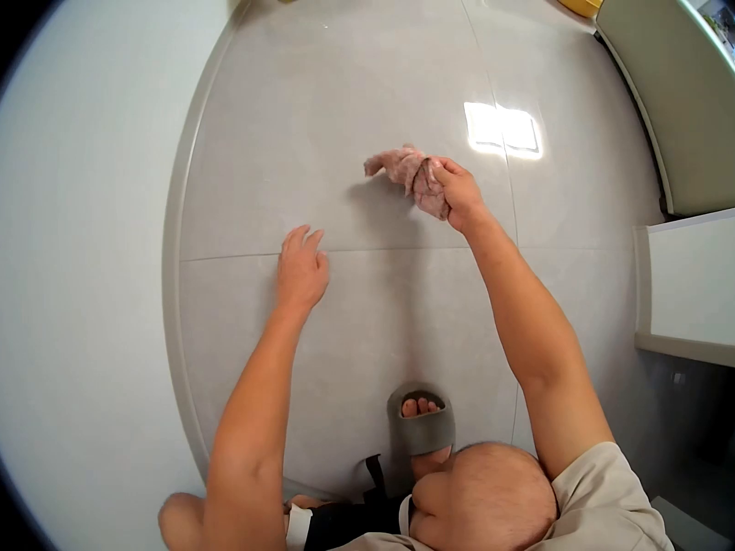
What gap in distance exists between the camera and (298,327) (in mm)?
388

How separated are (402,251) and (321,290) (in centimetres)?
18.4

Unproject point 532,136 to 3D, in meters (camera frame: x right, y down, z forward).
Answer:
(0.416, -0.365, 0.573)

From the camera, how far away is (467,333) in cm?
52.7

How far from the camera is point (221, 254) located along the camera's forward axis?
57.7 cm

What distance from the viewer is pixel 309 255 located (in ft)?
1.480

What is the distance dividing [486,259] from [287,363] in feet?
1.018

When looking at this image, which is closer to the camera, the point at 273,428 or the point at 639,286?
the point at 273,428

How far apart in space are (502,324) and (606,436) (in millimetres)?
209

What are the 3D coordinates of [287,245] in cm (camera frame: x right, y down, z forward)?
(-13.7, -5.0, 46.8)

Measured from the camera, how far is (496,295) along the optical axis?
354 mm

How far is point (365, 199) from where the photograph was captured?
56.3 centimetres

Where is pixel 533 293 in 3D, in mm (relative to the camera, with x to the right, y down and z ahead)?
(200, 22, 300)

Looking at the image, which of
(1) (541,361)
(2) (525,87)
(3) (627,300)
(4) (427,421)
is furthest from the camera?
(2) (525,87)

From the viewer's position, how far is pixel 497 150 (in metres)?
0.560

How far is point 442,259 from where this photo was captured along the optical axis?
53.9 cm

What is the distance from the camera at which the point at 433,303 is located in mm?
538

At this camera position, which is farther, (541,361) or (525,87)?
(525,87)

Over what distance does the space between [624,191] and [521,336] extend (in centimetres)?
75.5

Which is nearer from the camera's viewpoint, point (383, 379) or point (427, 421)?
point (427, 421)

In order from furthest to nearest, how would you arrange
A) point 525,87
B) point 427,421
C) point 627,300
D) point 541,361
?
point 525,87 → point 627,300 → point 427,421 → point 541,361

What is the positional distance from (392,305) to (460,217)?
21.9cm

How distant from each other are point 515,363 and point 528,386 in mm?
37
